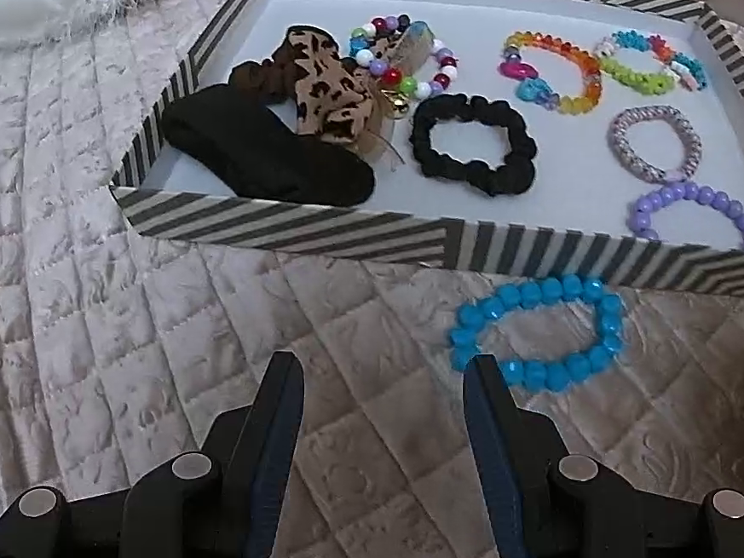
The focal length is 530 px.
Suppose the camera sits at the origin with axes x right, y down, z forward. Where, in centimetres, is the black scrunchie?
Answer: (6.0, -3.1, 23.2)
